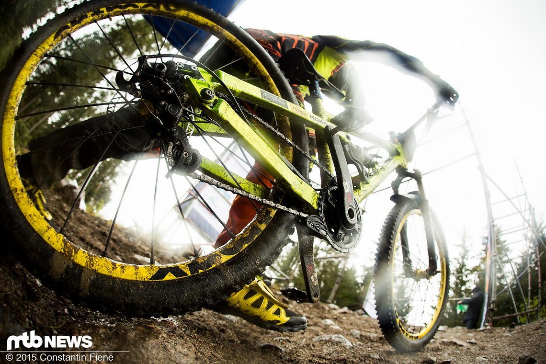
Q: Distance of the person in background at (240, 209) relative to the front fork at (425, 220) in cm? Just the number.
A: 81.6
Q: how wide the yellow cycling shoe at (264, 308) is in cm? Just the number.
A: 10.6
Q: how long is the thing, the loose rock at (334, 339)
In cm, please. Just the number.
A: 15.1
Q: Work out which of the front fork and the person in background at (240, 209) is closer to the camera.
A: person in background
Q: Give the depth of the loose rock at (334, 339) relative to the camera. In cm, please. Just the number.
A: 132.8
